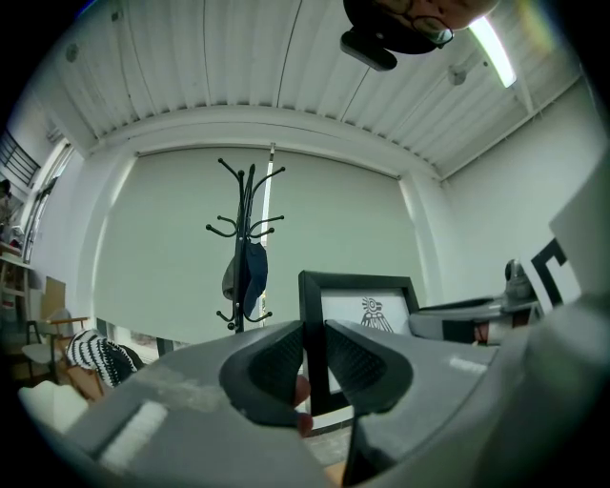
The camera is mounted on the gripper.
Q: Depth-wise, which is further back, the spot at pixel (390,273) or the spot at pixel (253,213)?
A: The spot at pixel (390,273).
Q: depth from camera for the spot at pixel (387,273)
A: About 127 cm.
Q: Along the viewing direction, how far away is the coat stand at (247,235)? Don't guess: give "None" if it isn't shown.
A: About 52 cm.
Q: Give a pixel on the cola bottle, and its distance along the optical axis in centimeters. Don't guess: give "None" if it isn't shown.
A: None
